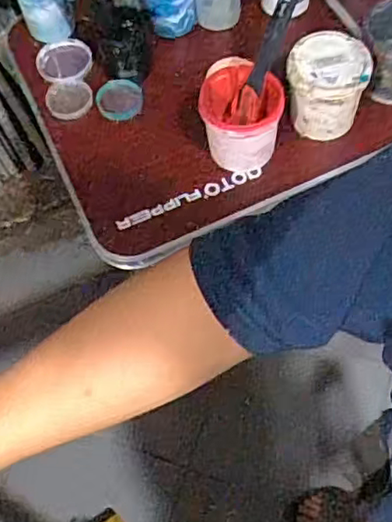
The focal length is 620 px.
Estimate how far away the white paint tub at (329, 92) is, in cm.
101.5
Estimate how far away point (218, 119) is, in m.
0.960
